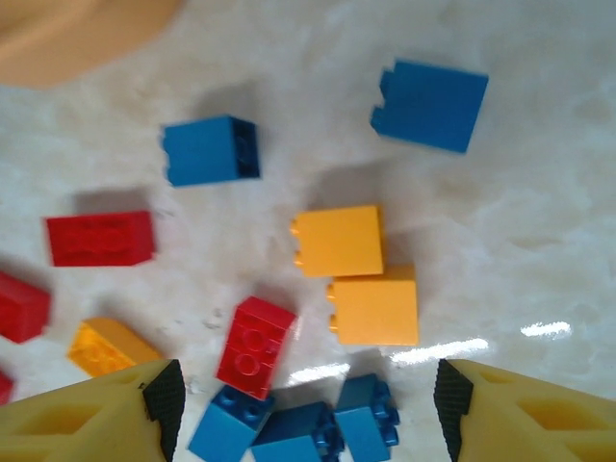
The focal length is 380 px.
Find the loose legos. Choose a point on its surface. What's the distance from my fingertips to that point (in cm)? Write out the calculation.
Where the fingertips would meet: pixel (310, 378), depth ≈ 9.3 cm
Loose legos: pixel (256, 347), depth ≈ 20.7 cm
Ahead = object depth − fingertip depth = 20.7 − 9.3 = 11.4 cm
Right of the fingertips ≈ -2.9 cm
Down from the fingertips ≈ 2.6 cm
Straight-line distance = √(ahead² + right² + down²) = √(11.4² + (-2.9)² + 2.6²) = 12.0 cm
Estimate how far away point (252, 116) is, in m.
0.21
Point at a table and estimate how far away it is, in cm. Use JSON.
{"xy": [538, 240], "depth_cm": 18.2}
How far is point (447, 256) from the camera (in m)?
0.20
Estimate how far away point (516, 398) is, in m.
0.07
